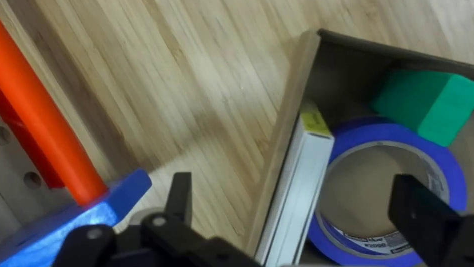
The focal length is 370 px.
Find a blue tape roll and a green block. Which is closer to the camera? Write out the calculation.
Blue tape roll: at (364, 132), depth ≈ 22.5 cm
Green block: at (428, 99), depth ≈ 16.1 cm
Depths: 16.1 < 22.5
Closer to the camera: green block
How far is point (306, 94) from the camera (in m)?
0.252
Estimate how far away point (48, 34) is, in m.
0.267
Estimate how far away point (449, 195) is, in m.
0.225
